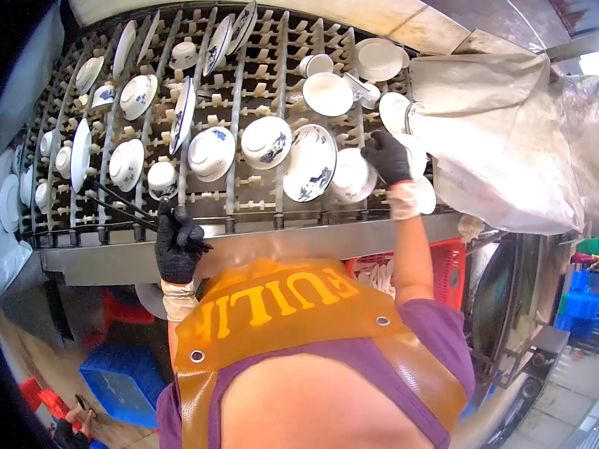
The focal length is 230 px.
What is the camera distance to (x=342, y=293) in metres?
0.253

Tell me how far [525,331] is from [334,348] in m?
2.177

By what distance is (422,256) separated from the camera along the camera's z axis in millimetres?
367

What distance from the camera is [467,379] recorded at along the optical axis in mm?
136

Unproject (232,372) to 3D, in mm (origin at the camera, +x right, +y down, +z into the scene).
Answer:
(-61, 124, 159)

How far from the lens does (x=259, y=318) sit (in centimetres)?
21.7

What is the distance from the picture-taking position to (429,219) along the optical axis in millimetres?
631

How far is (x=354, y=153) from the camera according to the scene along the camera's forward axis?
18.14 inches

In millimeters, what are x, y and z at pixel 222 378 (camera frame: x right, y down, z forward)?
(-70, 129, 156)

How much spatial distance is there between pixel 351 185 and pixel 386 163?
0.085 meters

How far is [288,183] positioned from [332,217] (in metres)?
0.128

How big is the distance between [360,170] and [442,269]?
0.684 meters

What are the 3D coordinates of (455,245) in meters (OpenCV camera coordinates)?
(0.621, 0.089, 0.767)

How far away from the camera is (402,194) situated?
36.7 centimetres

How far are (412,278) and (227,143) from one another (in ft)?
1.374

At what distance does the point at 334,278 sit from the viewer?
0.921 feet

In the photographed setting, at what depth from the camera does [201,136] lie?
0.401 m
